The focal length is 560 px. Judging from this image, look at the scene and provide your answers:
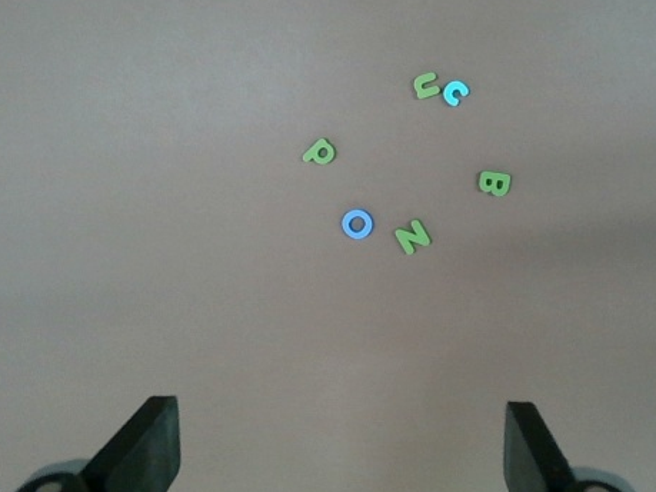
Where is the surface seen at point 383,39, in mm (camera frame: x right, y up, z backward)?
(59, 217, -569)

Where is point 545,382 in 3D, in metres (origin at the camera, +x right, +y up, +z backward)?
(0.255, -0.160, -0.637)

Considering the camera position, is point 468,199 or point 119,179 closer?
point 468,199

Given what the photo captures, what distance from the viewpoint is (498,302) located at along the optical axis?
24.47 inches

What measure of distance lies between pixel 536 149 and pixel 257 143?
30.3cm

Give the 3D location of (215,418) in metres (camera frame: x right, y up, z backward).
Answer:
(-0.137, -0.211, -0.705)

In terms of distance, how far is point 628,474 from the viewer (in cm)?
65.1

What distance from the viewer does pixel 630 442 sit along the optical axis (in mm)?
641

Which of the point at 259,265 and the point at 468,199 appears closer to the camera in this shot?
the point at 468,199

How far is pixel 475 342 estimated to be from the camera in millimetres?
637

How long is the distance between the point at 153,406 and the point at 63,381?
2.119 ft

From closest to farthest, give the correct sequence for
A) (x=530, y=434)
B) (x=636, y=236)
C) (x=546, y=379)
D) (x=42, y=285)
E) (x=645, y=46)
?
1. (x=530, y=434)
2. (x=645, y=46)
3. (x=636, y=236)
4. (x=546, y=379)
5. (x=42, y=285)

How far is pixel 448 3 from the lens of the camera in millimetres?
551

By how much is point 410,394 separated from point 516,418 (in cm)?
54.6

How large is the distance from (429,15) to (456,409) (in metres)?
0.45

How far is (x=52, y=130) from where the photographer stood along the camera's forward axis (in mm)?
642

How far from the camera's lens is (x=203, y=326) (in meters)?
0.68

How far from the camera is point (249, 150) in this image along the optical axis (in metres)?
0.62

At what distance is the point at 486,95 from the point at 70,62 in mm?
453

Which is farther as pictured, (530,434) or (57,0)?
(57,0)

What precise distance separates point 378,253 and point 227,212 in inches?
6.93

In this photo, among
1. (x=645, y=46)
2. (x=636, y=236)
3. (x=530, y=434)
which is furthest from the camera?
(x=636, y=236)

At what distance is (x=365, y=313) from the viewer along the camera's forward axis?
0.65 meters
